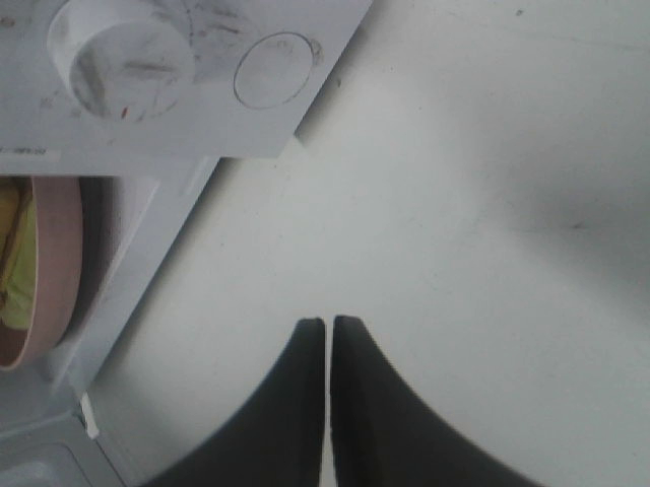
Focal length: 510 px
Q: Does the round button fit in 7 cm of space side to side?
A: Yes.
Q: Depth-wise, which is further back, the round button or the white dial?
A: The round button.
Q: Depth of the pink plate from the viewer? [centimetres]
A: About 28.3 cm.
